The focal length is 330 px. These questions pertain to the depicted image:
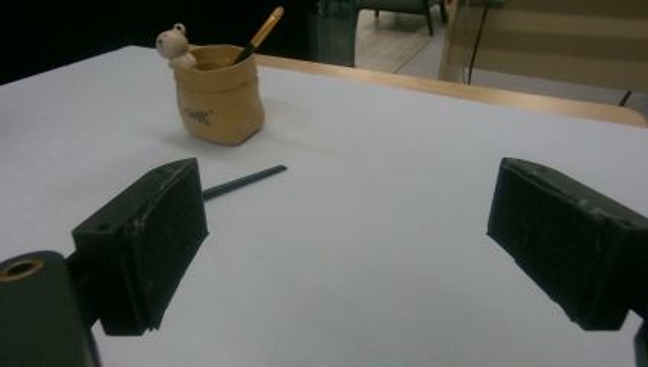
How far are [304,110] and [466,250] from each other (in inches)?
9.61

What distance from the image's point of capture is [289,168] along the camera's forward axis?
11.73 inches

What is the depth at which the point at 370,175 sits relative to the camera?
0.940 ft

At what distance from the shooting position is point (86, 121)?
0.39m

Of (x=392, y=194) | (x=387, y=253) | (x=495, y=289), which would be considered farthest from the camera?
(x=392, y=194)

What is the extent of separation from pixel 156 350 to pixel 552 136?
0.37 m

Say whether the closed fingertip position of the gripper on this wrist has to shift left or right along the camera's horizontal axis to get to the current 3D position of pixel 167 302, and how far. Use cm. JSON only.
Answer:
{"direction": "left", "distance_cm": 4.5}

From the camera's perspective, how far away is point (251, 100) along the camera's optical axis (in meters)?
0.32

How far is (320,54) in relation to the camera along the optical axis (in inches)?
67.30

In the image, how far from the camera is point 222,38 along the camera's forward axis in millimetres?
1513

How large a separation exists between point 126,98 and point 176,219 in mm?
436

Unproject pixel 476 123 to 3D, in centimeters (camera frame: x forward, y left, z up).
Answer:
(35.0, -16.1, 6.4)

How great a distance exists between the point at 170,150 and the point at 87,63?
0.37 m

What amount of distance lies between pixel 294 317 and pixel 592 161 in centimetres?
28.7

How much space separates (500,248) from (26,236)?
33.5 cm

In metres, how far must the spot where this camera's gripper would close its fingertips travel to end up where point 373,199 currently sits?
0.15

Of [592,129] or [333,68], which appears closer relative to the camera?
[592,129]

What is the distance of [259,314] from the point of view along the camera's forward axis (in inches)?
7.38

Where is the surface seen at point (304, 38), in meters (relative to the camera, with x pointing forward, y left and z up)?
(1.573, 0.088, 0.684)

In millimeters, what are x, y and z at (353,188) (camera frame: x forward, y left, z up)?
(272, -25, -5)

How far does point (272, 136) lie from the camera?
343 millimetres

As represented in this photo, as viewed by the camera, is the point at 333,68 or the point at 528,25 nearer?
the point at 333,68

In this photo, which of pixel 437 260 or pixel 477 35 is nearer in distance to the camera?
pixel 437 260

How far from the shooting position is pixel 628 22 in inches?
44.73

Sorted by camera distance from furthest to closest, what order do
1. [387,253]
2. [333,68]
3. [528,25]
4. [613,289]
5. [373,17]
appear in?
[373,17], [528,25], [333,68], [387,253], [613,289]

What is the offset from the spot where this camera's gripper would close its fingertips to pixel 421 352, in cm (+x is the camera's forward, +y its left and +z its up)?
(5.4, -4.0, -7.9)

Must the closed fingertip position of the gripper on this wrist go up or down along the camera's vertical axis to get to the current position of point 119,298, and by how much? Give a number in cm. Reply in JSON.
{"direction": "down", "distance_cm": 1.7}
